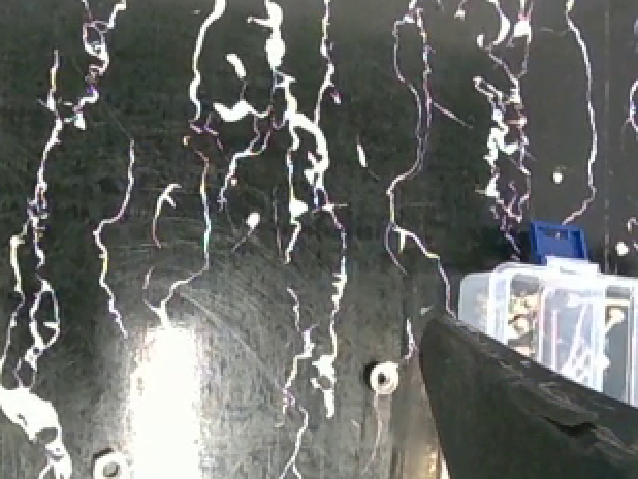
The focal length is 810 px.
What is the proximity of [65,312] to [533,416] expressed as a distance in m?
0.243

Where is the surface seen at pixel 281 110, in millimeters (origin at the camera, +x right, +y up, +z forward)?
(-17, 57, 355)

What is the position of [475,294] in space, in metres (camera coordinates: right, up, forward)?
(0.071, -0.025, 0.384)

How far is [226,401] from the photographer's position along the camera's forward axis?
33.6 cm

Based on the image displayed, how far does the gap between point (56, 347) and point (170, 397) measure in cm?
5.1

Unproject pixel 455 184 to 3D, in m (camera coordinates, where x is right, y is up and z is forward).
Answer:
(0.062, 0.025, 0.385)

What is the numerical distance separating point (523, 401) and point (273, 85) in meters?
0.264

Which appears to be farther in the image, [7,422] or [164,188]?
[164,188]

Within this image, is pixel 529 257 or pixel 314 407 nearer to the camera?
pixel 314 407

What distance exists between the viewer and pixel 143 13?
33.5cm

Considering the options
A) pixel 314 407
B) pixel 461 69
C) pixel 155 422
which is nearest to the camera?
pixel 155 422

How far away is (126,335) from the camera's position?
323 mm

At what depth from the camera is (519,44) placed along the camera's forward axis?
0.404 m

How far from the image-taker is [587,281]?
364 millimetres

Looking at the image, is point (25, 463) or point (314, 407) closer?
point (25, 463)

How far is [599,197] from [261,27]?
18.6 centimetres

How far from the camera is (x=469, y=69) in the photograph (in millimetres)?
392

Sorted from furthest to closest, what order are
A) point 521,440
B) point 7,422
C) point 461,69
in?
point 461,69 → point 7,422 → point 521,440

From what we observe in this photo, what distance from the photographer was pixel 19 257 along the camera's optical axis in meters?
0.309

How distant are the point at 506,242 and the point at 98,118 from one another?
0.197 meters

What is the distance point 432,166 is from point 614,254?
105mm

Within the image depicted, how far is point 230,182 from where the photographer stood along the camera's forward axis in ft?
1.129

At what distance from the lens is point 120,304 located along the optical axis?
0.323 m
